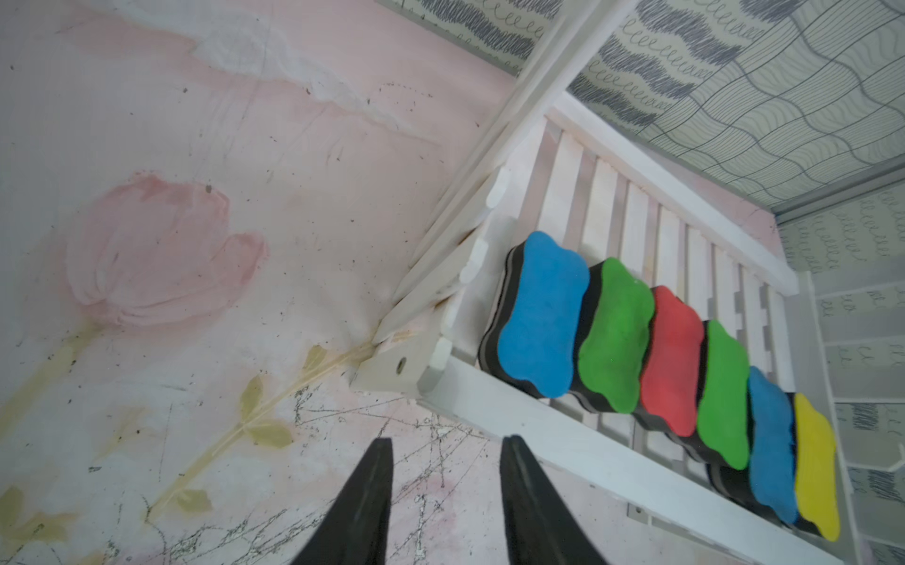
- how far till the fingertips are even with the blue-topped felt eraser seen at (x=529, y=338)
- Roughly 1.9 inches
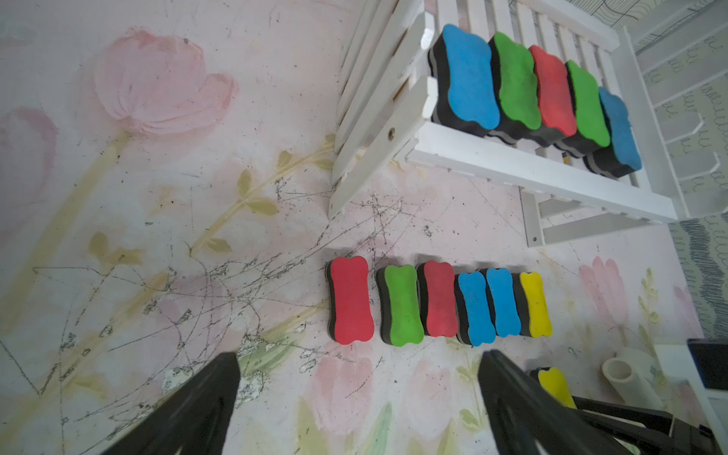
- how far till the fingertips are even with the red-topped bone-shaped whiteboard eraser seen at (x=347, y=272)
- Roughly 5.1 inches
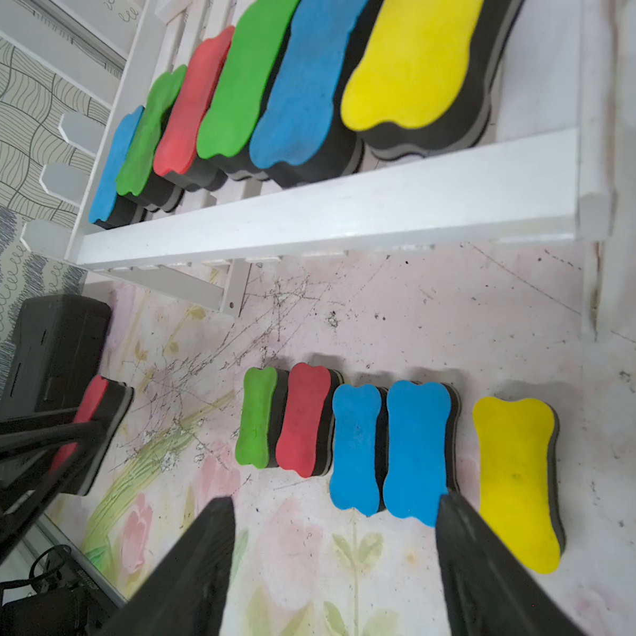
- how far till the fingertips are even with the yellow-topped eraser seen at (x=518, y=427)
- Roughly 2.8 inches
